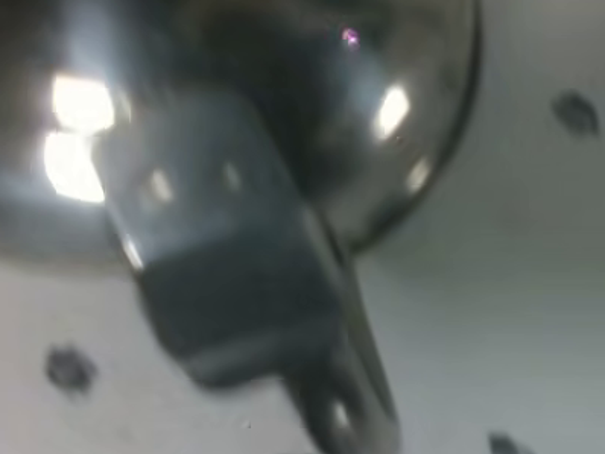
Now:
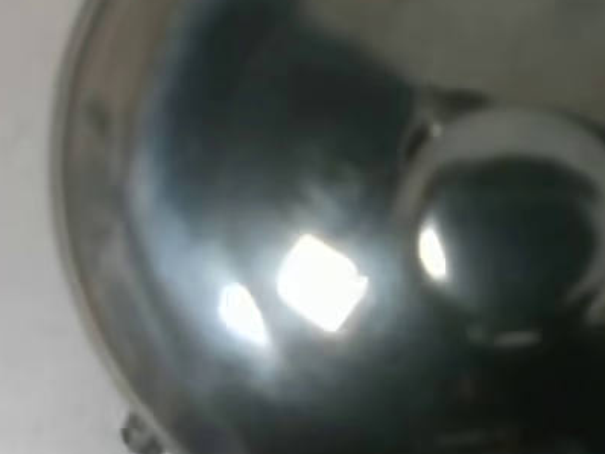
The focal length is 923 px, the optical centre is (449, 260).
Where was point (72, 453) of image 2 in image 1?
[8, 412]
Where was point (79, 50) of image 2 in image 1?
out of view
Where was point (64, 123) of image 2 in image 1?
out of view
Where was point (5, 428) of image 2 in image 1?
out of view
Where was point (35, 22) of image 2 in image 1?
out of view
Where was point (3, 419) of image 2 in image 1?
out of view
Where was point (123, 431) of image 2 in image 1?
[49, 376]
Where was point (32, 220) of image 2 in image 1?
out of view
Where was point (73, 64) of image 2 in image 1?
out of view
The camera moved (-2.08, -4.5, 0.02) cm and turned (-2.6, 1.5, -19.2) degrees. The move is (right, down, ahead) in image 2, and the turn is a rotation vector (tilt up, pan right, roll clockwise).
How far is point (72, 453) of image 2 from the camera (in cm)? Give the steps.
In image 1: (8, 412)
Lens distortion: small
Corrected for the turn = (8, 412) rotated by (2.6, -1.5, 19.2) degrees = (-39, 213)
Shift in y = 213 - 453 = -240 px
Pixels from centre = 213 - 260 = -47 px
Depth = (focal length * move down - pixels from centre * move ahead) / shift = (923 * (-4.5) - (-47) * 0.02) / (-240) = (-4153.5 - (-0.94)) / (-240) = -4152.56 / (-240) = 17.3 cm
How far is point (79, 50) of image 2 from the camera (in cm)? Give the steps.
In image 1: out of view, so can't triangulate
Estimated depth ≈ 16.2 cm
